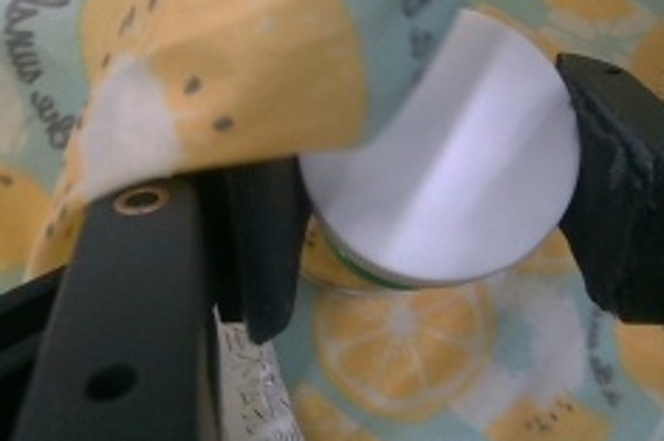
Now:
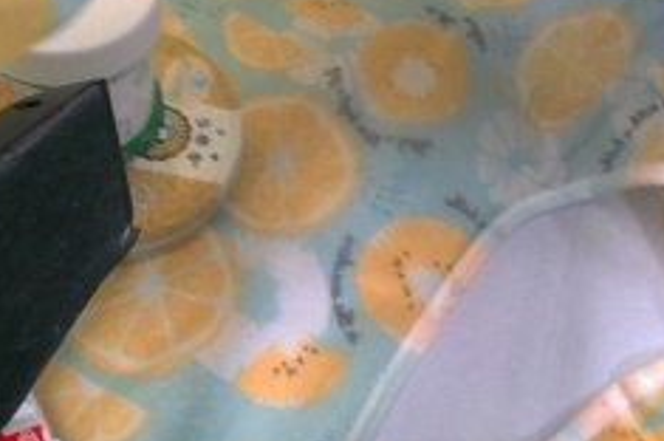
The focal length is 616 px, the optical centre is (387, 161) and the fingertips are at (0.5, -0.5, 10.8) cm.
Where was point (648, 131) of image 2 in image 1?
out of view
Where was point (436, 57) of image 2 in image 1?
out of view
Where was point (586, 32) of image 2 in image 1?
out of view
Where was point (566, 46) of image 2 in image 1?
out of view
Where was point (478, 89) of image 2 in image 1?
out of view
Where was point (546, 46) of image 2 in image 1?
out of view
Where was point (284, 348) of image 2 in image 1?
[537, 401]
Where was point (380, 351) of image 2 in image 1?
[642, 418]
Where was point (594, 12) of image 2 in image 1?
out of view
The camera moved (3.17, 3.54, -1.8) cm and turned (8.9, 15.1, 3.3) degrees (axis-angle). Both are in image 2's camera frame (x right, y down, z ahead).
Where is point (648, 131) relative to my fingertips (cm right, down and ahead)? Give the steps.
Same point in image 1: out of view, so can't triangulate
Estimated depth ≈ 21.1 cm
Right of the camera = (x - centre x) · depth / focal length = (648 - 387) · 21.1 / 616 = 8.9 cm
Down from the camera = (y - centre y) · depth / focal length = (131 - 161) · 21.1 / 616 = -1.0 cm
Offset = (right, down, depth) - fingertips = (8.9, -1.0, 21.1) - (0.5, -0.5, 10.8) = (8.4, -0.5, 10.3) cm
Would closing now pinch that exact spot? no
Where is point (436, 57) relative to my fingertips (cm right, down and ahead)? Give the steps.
Same point in image 1: out of view, so can't triangulate
Estimated depth ≈ 23.4 cm
Right of the camera = (x - centre x) · depth / focal length = (436 - 387) · 23.4 / 616 = 1.9 cm
Down from the camera = (y - centre y) · depth / focal length = (57 - 161) · 23.4 / 616 = -4.0 cm
Offset = (right, down, depth) - fingertips = (1.9, -4.0, 23.4) - (0.5, -0.5, 10.8) = (1.4, -3.5, 12.6) cm
Would closing now pinch that exact spot? no
